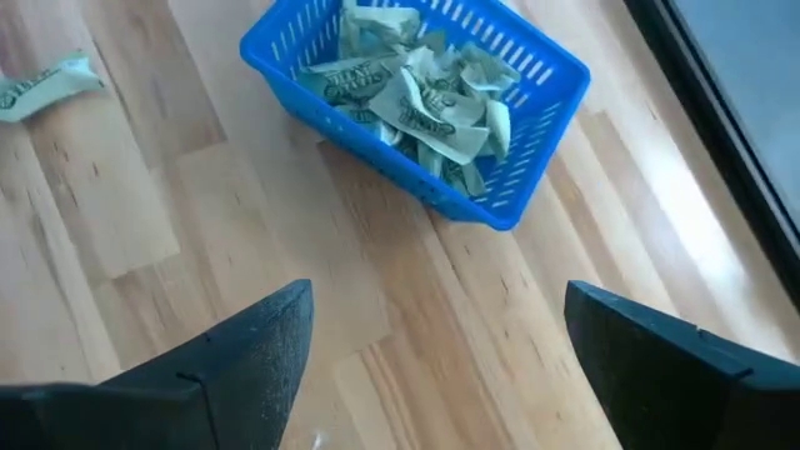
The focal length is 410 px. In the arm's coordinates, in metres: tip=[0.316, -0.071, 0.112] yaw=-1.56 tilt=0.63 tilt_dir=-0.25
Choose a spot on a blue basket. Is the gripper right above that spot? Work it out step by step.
Blue basket: at (290, 41)
Going straight down, the gripper lands at: (384, 311)
Offset right in the picture ≈ -0.058 m
Offset up in the picture ≈ 0.134 m
Picture right, in the arm's axes = (cos(yaw), sin(yaw)) = (cos(-1.56), sin(-1.56)) = (0.011, -1.000)
Picture up, in the arm's axes = (-sin(yaw), cos(yaw)) = (1.000, 0.011)
Move = offset right · picture right + offset up · picture up = -0.058 · (0.011, -1.000) + 0.134 · (1.000, 0.011) = (0.133, 0.059) m
New position = tip + move = (0.316, -0.071) + (0.133, 0.059) = (0.449, -0.012) m
Distance to move = √(0.133² + 0.059²) = 0.145 m
Lined up (within 0.02 m)? 0.145 ≥ 0.02, so no
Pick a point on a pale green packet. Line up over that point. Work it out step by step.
Pale green packet: at (65, 80)
Going straight down, the gripper lands at: (384, 311)
Offset right in the picture ≈ -0.170 m
Offset up in the picture ≈ 0.113 m
Picture right, in the arm's axes = (cos(yaw), sin(yaw)) = (cos(-1.56), sin(-1.56)) = (0.011, -1.000)
Picture up, in the arm's axes = (-sin(yaw), cos(yaw)) = (1.000, 0.011)
Move = offset right · picture right + offset up · picture up = -0.170 · (0.011, -1.000) + 0.113 · (1.000, 0.011) = (0.111, 0.171) m
New position = tip + move = (0.316, -0.071) + (0.111, 0.171) = (0.427, 0.100) m
Distance to move = √(0.111² + 0.171²) = 0.204 m
Lined up already (within 0.02 m)? 0.204 ≥ 0.02, so no
